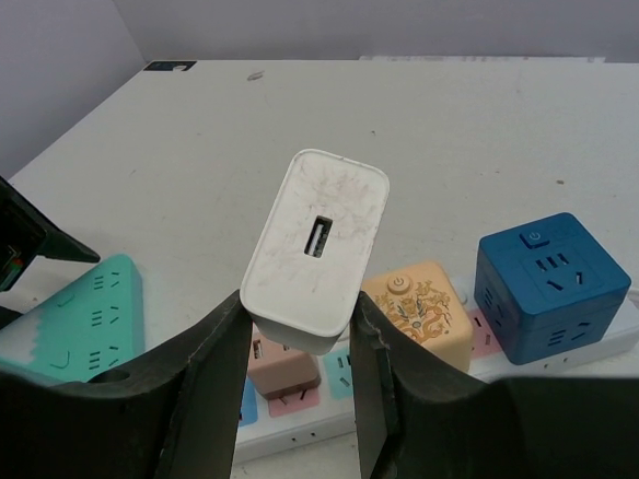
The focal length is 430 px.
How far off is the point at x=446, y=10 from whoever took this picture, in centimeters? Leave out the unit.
56.7

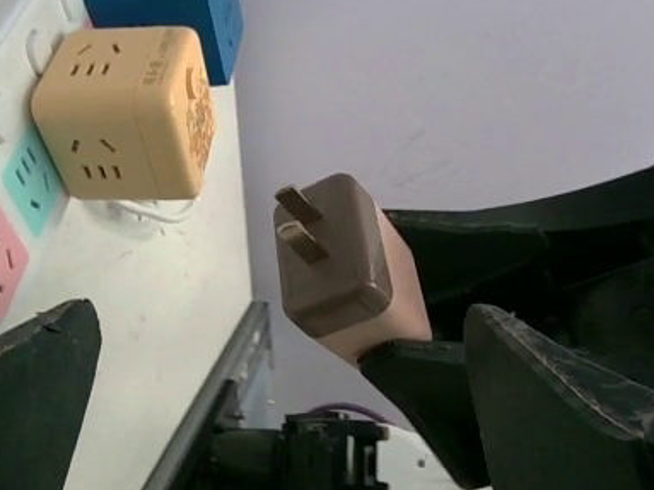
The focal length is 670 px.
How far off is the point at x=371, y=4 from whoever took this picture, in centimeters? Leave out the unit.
74.6

